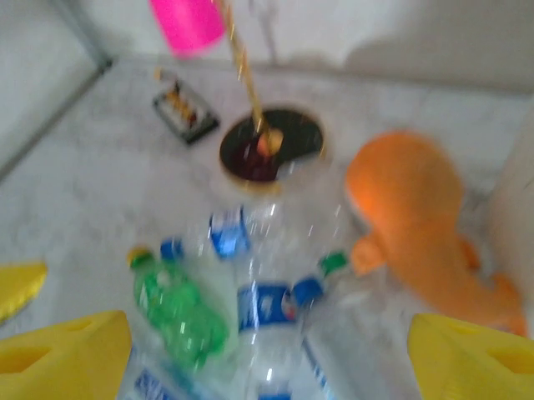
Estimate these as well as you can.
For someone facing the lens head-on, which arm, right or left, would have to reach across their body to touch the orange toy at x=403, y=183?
right
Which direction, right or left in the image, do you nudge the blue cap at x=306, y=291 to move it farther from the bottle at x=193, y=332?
right
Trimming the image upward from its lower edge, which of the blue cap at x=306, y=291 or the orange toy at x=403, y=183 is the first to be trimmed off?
the blue cap
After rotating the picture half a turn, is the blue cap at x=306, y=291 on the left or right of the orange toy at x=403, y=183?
right
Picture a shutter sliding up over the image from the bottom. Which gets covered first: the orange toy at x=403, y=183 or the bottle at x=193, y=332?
the bottle
